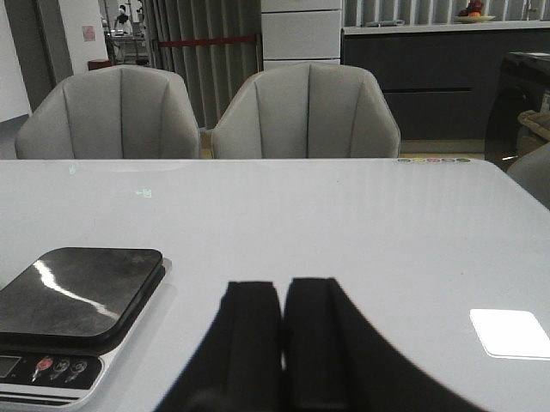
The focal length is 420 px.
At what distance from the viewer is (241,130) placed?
1.154 m

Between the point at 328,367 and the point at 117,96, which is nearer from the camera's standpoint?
the point at 328,367

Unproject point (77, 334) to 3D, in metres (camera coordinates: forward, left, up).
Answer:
(0.350, 0.160, -0.114)

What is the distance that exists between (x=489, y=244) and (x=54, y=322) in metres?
0.496

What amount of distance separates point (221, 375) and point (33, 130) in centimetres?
125.9

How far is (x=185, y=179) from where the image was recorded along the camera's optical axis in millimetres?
805

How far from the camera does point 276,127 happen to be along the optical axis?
1189 mm

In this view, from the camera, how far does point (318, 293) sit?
11.4 cm

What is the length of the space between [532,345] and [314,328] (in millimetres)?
364

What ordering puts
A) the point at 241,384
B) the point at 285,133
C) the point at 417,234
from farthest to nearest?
the point at 285,133 > the point at 417,234 > the point at 241,384

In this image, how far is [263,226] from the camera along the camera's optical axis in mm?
610

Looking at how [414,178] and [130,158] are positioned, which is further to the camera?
[130,158]

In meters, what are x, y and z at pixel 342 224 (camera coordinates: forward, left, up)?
(0.604, -0.100, -0.041)

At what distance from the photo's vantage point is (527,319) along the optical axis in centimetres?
40.5

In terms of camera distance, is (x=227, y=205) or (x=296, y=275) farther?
(x=227, y=205)

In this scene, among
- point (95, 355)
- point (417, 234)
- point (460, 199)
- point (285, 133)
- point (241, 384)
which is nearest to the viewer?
point (241, 384)

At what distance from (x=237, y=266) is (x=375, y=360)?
435 millimetres

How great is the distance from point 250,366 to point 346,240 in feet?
1.601

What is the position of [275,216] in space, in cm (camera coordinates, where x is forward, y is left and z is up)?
(63.6, -0.4, -3.1)

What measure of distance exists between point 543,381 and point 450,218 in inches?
11.96

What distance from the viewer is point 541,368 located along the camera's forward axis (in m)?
0.348

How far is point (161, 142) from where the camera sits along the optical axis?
1.197 metres

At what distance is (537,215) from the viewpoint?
61.1cm
